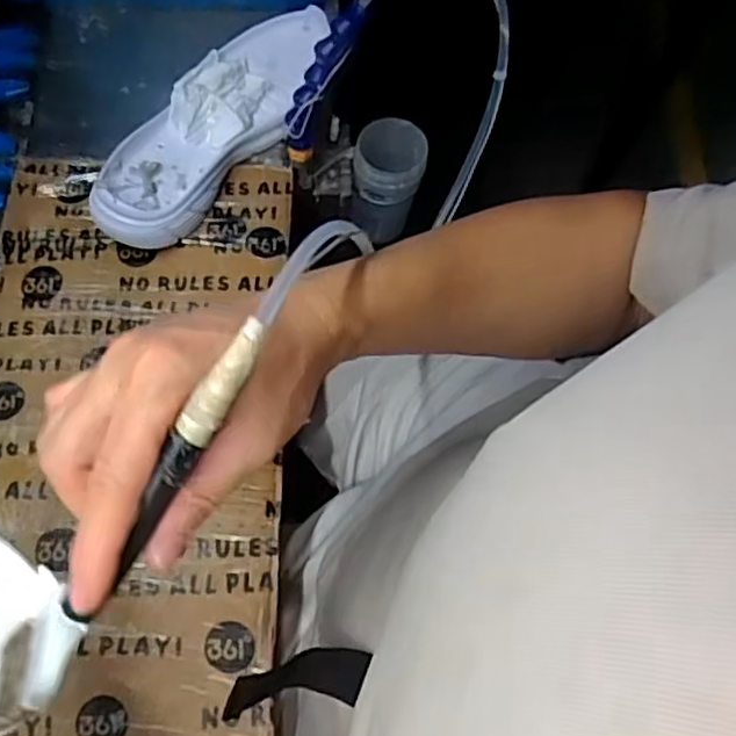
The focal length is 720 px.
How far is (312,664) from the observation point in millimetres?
371

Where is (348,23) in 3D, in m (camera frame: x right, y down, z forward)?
(-0.018, -0.267, 0.551)

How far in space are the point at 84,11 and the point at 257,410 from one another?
0.60 m

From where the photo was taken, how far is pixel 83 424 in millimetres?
258

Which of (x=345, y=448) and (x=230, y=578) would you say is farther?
(x=345, y=448)

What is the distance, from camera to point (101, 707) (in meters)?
0.46

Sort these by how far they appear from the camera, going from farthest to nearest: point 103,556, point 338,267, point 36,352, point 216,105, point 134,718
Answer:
point 216,105
point 36,352
point 134,718
point 338,267
point 103,556

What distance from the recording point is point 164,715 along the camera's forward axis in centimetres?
46.6

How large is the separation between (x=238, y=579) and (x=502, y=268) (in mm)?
291

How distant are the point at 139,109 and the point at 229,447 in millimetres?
504

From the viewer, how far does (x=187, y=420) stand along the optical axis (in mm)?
252

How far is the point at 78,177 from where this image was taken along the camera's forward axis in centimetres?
60.8

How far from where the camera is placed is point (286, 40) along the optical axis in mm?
664

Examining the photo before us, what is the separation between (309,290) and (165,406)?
91mm

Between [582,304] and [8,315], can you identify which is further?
[8,315]

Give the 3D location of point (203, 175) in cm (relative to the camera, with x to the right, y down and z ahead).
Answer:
(-14.4, -16.7, 60.1)

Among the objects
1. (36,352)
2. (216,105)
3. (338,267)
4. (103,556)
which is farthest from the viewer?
(216,105)

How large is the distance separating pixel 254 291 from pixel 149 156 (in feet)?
0.50

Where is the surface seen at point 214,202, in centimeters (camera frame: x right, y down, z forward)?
(-13.5, -14.4, 60.4)

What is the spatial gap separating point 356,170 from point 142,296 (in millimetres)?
265

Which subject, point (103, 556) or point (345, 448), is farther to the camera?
point (345, 448)

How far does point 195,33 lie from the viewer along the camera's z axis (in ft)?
2.25

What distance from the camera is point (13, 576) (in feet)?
0.91
